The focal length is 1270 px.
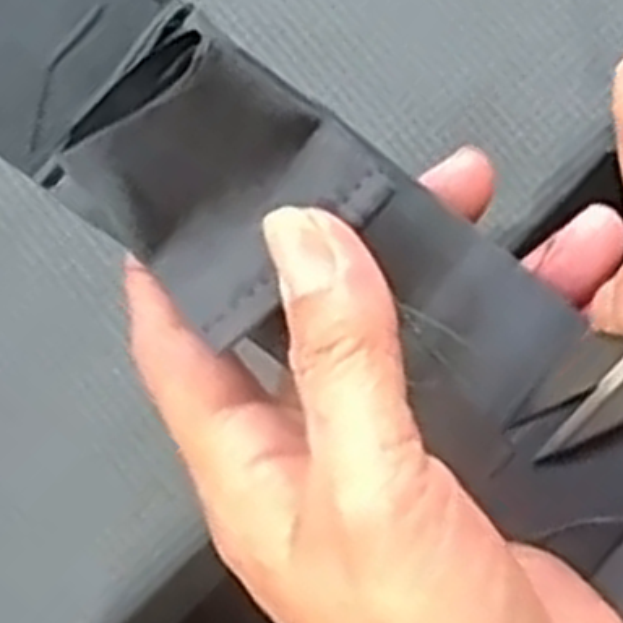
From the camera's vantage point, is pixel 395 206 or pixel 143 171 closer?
pixel 143 171

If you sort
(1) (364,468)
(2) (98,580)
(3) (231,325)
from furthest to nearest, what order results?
(2) (98,580)
(3) (231,325)
(1) (364,468)

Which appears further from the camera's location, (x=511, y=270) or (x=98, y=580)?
(x=98, y=580)

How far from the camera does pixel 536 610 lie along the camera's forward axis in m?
0.21

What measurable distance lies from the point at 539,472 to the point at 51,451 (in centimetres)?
15.7

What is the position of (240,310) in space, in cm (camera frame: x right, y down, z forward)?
(-1.3, 0.0, 23.7)

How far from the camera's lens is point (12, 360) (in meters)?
0.37

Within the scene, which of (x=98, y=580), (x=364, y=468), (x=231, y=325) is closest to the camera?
(x=364, y=468)

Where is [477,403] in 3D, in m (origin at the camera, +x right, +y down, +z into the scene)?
(0.033, 0.018, 0.252)

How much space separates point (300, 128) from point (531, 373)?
0.224 feet

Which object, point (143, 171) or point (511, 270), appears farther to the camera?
point (511, 270)

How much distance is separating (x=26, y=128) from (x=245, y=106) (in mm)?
47

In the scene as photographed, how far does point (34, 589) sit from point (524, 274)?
0.17 metres

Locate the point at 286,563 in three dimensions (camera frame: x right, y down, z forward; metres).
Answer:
(-0.004, 0.042, 0.219)

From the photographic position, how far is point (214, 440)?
0.787ft

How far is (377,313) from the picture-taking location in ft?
0.73

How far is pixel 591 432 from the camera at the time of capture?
0.26 metres

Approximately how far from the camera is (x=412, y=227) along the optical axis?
0.26 metres

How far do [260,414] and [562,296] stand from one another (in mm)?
65

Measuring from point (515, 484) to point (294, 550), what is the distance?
0.201 ft

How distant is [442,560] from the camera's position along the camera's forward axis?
203mm

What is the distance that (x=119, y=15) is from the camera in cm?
24.0

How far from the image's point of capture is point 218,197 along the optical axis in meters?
0.24
